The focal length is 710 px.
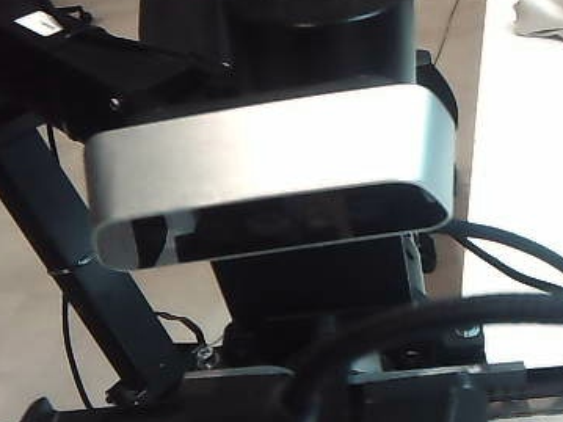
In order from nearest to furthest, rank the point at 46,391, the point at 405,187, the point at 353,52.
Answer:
the point at 405,187 → the point at 353,52 → the point at 46,391

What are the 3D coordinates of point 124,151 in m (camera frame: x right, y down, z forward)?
(-0.032, -0.012, 0.152)

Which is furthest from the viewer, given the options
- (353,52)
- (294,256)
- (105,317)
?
(105,317)

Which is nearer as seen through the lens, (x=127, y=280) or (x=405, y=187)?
(x=405, y=187)

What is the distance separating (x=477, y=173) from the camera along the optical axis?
0.91 m

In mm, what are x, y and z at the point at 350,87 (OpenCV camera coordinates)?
(14, -26, 149)

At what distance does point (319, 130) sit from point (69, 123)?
0.27 m

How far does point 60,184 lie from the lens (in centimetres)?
51.5

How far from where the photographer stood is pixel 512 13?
1.34m

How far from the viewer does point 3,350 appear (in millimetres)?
2034

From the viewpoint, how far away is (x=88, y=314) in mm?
514

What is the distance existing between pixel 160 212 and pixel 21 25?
292 millimetres

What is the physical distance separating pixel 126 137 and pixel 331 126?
1.72 inches

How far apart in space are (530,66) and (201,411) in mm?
1089

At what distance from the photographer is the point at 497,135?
0.98 metres

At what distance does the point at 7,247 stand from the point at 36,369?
67.3 centimetres

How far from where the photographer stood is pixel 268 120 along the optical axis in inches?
5.79

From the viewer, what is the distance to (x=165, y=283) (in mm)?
2096

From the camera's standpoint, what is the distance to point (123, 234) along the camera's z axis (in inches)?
6.02

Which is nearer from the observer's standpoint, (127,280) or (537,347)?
(127,280)

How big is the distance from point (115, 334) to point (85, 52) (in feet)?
0.71

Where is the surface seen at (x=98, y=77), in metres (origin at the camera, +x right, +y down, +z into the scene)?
(-0.087, -0.064, 0.350)

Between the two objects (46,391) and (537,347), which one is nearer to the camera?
(537,347)
